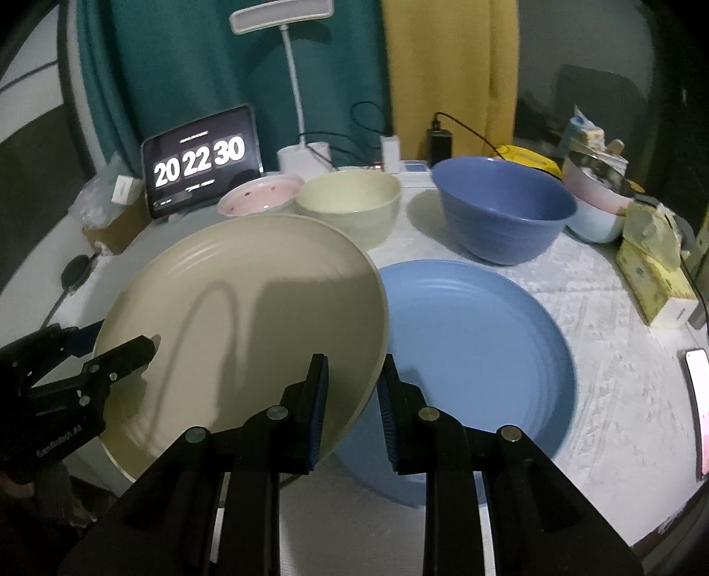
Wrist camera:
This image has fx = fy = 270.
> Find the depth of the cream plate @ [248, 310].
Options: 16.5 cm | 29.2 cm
16.5 cm
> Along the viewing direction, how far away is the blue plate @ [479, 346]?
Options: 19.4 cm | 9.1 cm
19.4 cm
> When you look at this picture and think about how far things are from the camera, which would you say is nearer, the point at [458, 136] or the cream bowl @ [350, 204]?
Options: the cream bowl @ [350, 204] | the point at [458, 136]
the cream bowl @ [350, 204]
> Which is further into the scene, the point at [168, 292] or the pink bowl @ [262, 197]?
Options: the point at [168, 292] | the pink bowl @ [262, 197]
the pink bowl @ [262, 197]
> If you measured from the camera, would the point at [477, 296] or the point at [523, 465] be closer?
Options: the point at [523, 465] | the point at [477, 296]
the point at [523, 465]
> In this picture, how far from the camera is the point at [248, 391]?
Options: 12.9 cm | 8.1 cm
12.9 cm
